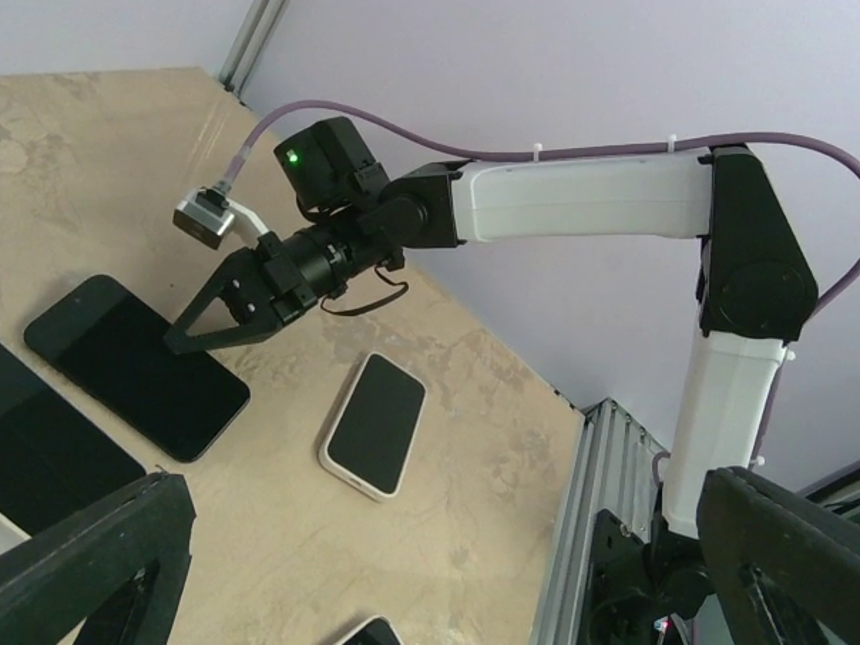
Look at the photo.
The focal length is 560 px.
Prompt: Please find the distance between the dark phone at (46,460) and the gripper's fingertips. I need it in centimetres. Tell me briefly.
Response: Estimated at 33.9cm.

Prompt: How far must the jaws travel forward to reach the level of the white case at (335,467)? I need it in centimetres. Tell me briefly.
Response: Something like 27.9cm.

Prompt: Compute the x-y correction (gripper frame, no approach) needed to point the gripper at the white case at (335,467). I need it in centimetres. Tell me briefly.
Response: Shift 8.6cm to the left and 24.3cm down.

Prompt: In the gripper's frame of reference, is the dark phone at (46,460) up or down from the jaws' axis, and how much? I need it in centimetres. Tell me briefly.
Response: Move the gripper 15.6cm down.

